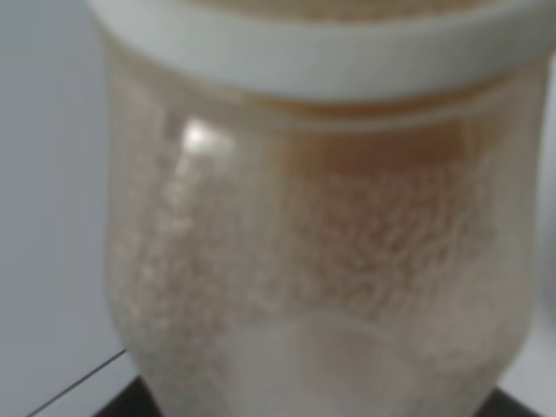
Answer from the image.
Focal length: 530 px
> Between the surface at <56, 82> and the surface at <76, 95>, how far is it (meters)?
Looks like 0.013 m.
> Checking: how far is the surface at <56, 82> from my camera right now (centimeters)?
Around 31.9 cm.
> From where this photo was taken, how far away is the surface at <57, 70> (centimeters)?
Roughly 31.8 cm from the viewpoint.
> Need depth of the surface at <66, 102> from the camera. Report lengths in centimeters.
The depth is 32.3 cm.
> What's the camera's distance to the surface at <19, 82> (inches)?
Around 12.4 in.
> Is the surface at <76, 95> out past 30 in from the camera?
No.
